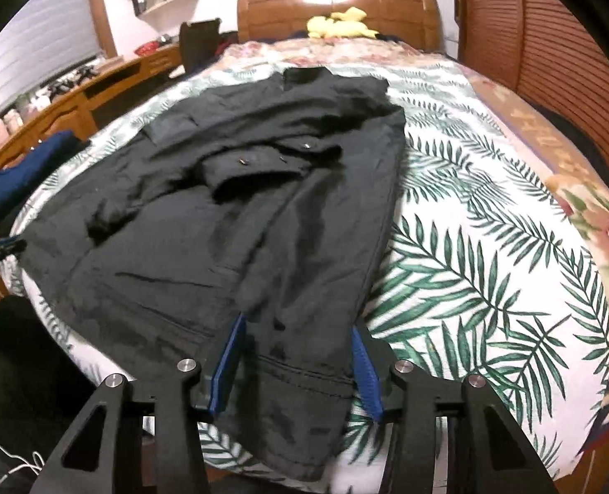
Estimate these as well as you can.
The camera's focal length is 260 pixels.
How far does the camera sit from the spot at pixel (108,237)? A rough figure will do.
197 mm
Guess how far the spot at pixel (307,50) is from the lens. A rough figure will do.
1150 mm
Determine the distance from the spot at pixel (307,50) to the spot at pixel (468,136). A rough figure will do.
1293 mm
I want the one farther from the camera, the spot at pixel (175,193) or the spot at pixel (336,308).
the spot at pixel (175,193)
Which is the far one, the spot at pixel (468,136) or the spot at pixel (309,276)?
the spot at pixel (468,136)
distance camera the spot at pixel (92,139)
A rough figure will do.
589 mm
